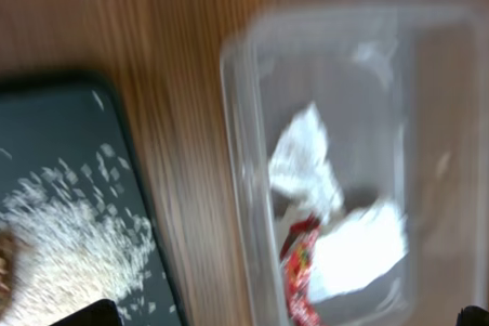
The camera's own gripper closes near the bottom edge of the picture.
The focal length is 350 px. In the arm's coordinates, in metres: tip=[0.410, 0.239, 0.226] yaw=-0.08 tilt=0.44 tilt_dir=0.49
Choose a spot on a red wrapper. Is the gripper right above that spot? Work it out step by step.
Red wrapper: pixel (296, 248)
Where the gripper would land: (190, 178)
Error right in the image ≈ 0.079 m
Error up in the image ≈ -0.054 m
Image right, in the arm's axes = (cos(yaw), sin(yaw)) = (cos(-0.08), sin(-0.08)) = (0.997, -0.080)
Image up, in the arm's axes = (-sin(yaw), cos(yaw)) = (0.080, 0.997)
Move = error right × image right + error up × image up = 0.079 × (0.997, -0.080) + (-0.054) × (0.080, 0.997) = (0.074, -0.060) m
Target = tip + move = (0.410, 0.239) + (0.074, -0.060) = (0.484, 0.179) m
Length of the move = √(0.074² + (-0.060)²) = 0.095 m
Lined up (within 0.02 m)? 0.095 ≥ 0.02, so no
